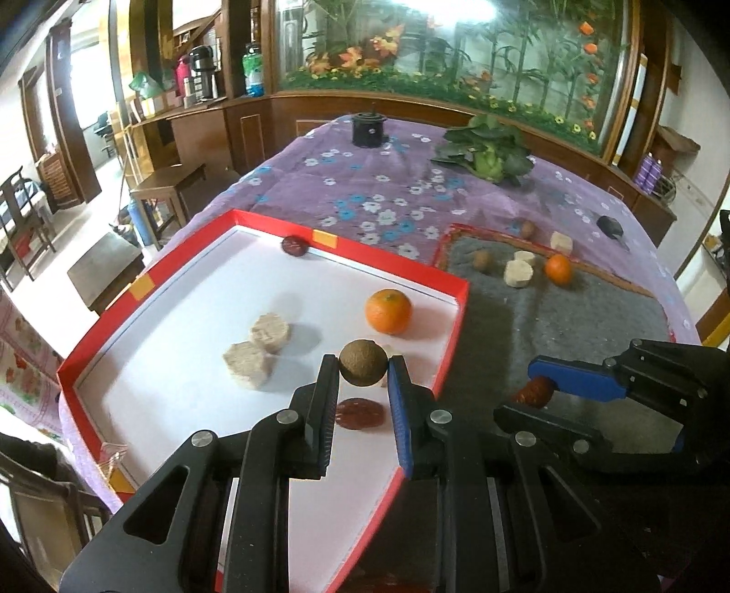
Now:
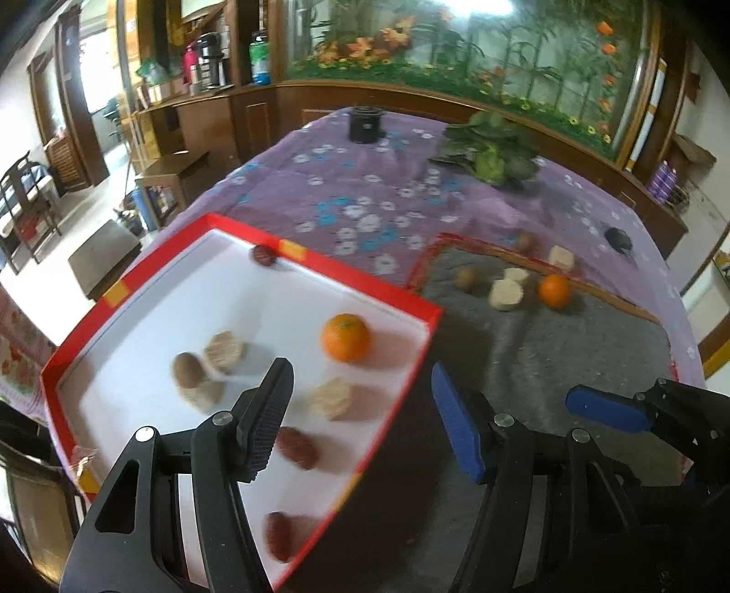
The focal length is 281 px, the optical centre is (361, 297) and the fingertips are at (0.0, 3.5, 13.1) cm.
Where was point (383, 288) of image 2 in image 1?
[415, 269]
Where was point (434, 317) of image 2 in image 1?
[463, 292]
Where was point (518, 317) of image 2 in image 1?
[531, 293]
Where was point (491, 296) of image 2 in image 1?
[506, 275]
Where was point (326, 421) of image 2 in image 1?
[379, 387]
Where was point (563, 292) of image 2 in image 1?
[567, 270]
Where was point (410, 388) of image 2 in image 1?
[453, 354]
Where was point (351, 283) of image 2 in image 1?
[383, 266]
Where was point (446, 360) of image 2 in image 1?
[473, 331]
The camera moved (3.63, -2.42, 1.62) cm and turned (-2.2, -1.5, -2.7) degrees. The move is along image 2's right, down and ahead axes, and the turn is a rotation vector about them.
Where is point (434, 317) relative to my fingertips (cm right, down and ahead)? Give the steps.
Same point in image 1: (463, 292)
Lens distortion: too large to triangulate
Depth ≈ 19.7 cm
Right of the camera = (x - centre x) * depth / focal length = (434 - 361) * 19.7 / 281 = 5.1 cm
Down from the camera = (y - centre y) * depth / focal length = (317 - 297) * 19.7 / 281 = 1.4 cm
Offset = (right, down, depth) - fingertips = (5.1, 1.4, 19.7) - (0.0, 3.5, 13.1) = (5.1, -2.1, 6.6) cm
Would closing now pinch that exact spot? no
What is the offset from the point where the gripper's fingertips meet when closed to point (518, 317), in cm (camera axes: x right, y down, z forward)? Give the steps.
Same point in image 1: (531, 293)
Lens distortion: too large to triangulate
Depth ≈ 22.9 cm
Right of the camera ≈ 14.4 cm
Down from the camera ≈ 1.8 cm
Offset = (right, down, depth) - fingertips = (14.4, 1.8, 22.9) - (0.0, 3.5, 13.1) = (14.4, -1.7, 9.8) cm
Would closing now pinch that exact spot? no
